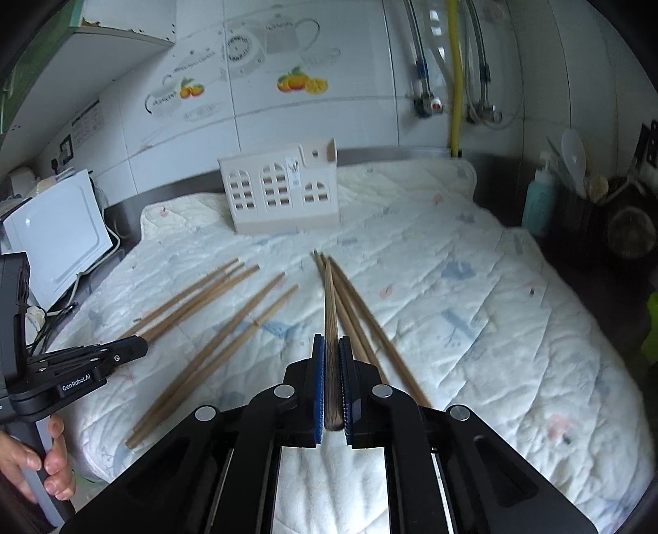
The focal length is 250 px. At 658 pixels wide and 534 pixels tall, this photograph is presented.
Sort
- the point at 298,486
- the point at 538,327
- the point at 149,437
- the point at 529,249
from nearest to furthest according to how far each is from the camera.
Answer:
the point at 298,486, the point at 149,437, the point at 538,327, the point at 529,249

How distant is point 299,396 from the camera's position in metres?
0.07

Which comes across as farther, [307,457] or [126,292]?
[126,292]

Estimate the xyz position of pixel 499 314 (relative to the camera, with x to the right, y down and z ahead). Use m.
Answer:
(0.168, 0.034, 0.207)

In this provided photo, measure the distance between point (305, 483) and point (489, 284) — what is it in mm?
262

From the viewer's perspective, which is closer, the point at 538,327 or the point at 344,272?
the point at 538,327

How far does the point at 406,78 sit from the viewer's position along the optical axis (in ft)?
1.21

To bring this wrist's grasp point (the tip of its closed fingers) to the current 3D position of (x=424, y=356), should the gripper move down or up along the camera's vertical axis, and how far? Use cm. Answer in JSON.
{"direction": "down", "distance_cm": 2.5}

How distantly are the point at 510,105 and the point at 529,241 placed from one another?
1.192ft

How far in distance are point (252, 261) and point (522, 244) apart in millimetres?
396

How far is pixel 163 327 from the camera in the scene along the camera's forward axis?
24.4 cm

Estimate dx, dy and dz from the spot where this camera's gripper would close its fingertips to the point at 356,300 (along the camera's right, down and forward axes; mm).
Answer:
(27, -15, 119)

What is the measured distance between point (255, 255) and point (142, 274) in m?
0.22

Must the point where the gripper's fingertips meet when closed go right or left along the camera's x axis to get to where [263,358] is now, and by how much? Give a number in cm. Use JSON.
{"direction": "left", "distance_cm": 5.6}

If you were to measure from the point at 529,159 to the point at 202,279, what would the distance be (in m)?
0.70

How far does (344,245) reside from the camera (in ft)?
1.16

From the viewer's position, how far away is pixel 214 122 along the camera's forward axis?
42.8 cm

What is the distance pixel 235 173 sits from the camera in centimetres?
36.7

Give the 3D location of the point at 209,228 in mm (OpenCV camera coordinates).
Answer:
(-247, -106, 480)

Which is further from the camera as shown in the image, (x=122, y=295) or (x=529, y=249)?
(x=122, y=295)

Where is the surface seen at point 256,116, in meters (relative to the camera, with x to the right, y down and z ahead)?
(-0.146, -0.335, 0.427)

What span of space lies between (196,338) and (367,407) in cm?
22.0

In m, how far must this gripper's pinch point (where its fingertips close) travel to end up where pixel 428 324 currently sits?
0.12

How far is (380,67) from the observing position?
361 millimetres

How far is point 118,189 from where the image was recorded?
0.50m

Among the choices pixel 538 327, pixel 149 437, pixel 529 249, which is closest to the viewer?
pixel 149 437

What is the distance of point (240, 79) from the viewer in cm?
37.5
